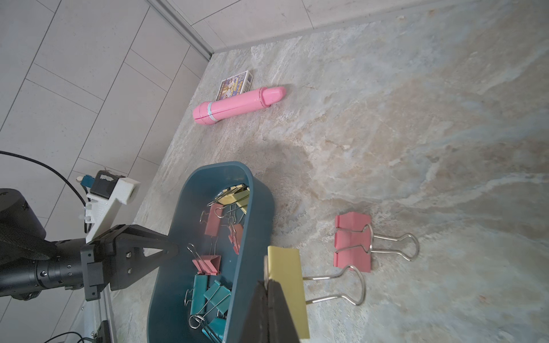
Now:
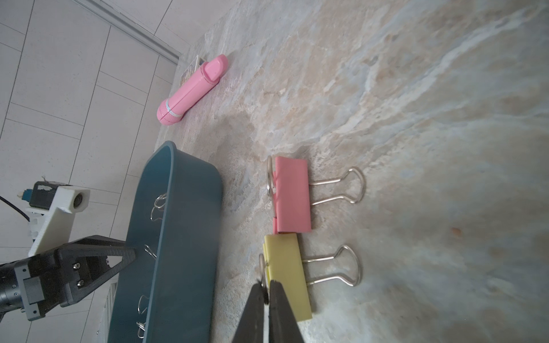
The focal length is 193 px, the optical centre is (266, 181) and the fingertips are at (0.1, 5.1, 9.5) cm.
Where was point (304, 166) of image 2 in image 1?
[368, 220]
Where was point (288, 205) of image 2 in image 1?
[358, 250]
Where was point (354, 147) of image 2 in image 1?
[412, 218]
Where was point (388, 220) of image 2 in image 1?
[435, 278]
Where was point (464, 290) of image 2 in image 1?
[483, 335]
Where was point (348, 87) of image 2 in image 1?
[411, 170]
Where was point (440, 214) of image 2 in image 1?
[473, 285]
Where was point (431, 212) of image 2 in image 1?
[467, 282]
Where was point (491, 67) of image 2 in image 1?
[518, 202]
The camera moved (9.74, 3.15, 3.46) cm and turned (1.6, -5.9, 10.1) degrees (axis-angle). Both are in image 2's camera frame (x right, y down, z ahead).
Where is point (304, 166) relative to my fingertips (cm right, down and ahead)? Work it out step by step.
Same point in image 1: (368, 220)
Lens distortion: small
Without the rotation = (368, 220) rotated by (-1.6, 5.9, -10.1) degrees = (402, 207)
Disparity in x = 402 − 304 = 98 px
Pixels from centre = 402 − 266 = 136 px
Depth = (focal length × move right − pixels from centre × move ahead) ÷ disparity = (193 × 9.74 − 136 × 3.46) ÷ 98 = (1879.82 − 470.56) ÷ 98 = 1409.26 ÷ 98 = 14.4 cm
Right of the camera = (x − centre x) × depth ÷ focal length = (304 − 266) × 14.4 ÷ 193 = 2.8 cm
Down from the camera = (y − centre y) × depth ÷ focal length = (166 − 181) × 14.4 ÷ 193 = -1.1 cm
Offset = (right, down, depth) − fingertips = (2.8, -1.1, 14.4) − (0.1, 5.1, 9.5) = (2.7, -6.2, 4.9) cm
Between the fingers? no
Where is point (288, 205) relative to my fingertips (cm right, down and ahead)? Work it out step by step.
Same point in image 1: (358, 250)
Lens distortion: small
Without the rotation = (358, 250) rotated by (-1.6, 5.9, -10.1) degrees = (397, 240)
Disparity in x = 397 − 288 = 109 px
Pixels from centre = 397 − 266 = 131 px
Depth = (focal length × move right − pixels from centre × move ahead) ÷ disparity = (193 × 9.74 − 131 × 3.46) ÷ 109 = (1879.82 − 453.26) ÷ 109 = 1426.56 ÷ 109 = 13.1 cm
Right of the camera = (x − centre x) × depth ÷ focal length = (288 − 266) × 13.1 ÷ 193 = 1.5 cm
Down from the camera = (y − centre y) × depth ÷ focal length = (205 − 181) × 13.1 ÷ 193 = 1.6 cm
Offset = (right, down, depth) − fingertips = (1.5, 1.6, 13.1) − (0.1, 5.1, 9.5) = (1.4, -3.5, 3.6) cm
Between the fingers? no
